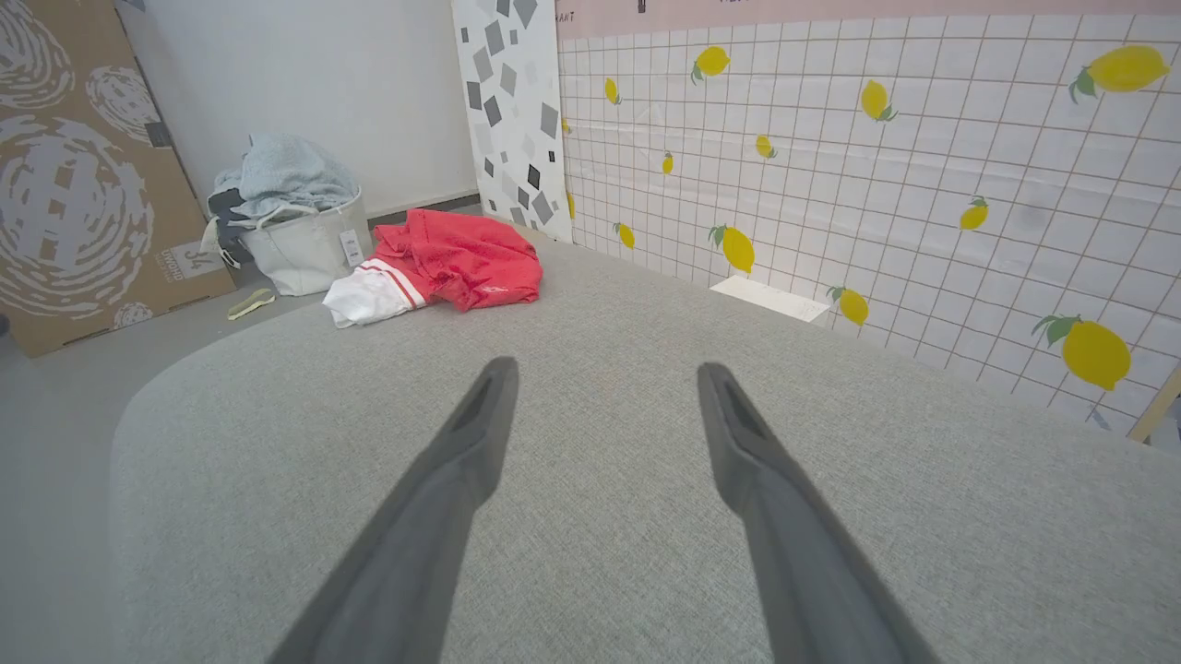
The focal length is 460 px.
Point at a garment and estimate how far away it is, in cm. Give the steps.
Location: (457, 259)
Edges: (352, 272), (533, 248)
Span in the image = √((533 − 352)² + (272 − 248)²) = 183 px
Real span ≈ 20.2 cm
Depth = focal length × real span ÷ span in the image = 460 × 20.2 ÷ 183 = 50.8 cm
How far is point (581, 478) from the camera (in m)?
0.26
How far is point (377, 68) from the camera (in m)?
1.66
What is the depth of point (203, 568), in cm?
23.7
